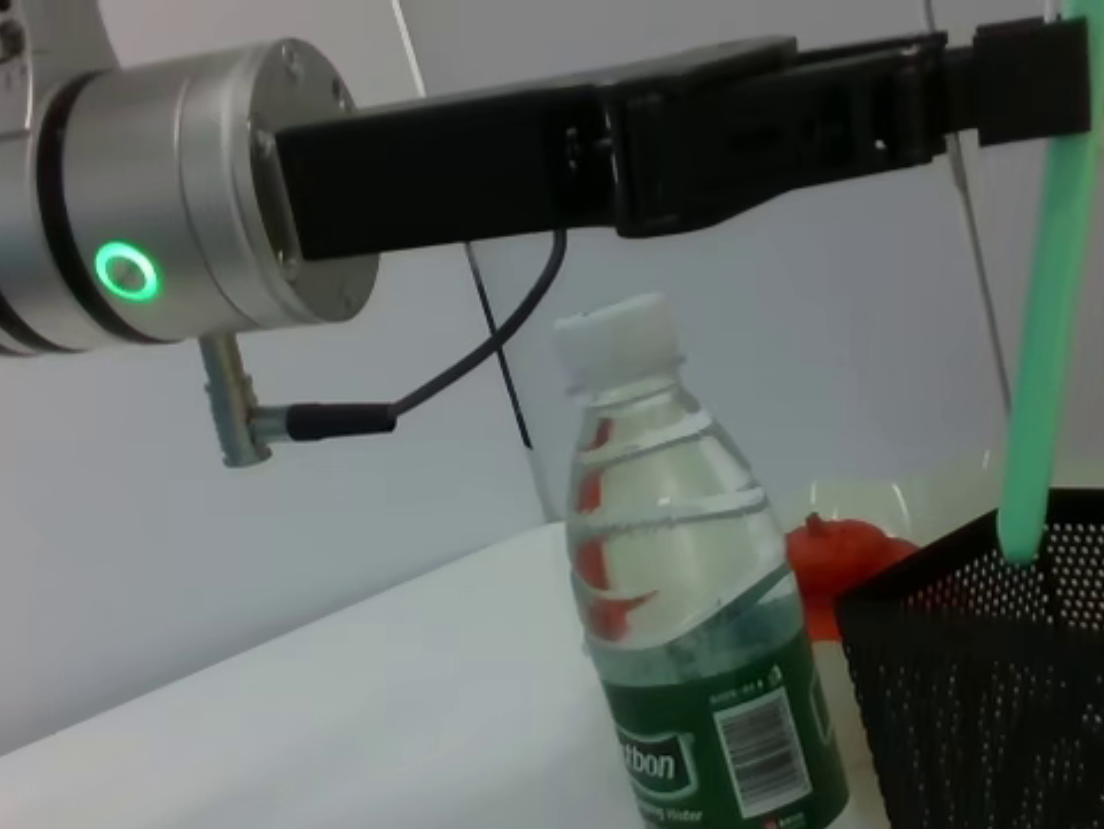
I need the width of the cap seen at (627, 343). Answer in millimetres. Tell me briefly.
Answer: That'd be about 19 mm.
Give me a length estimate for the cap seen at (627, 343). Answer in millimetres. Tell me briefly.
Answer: 30 mm, roughly.
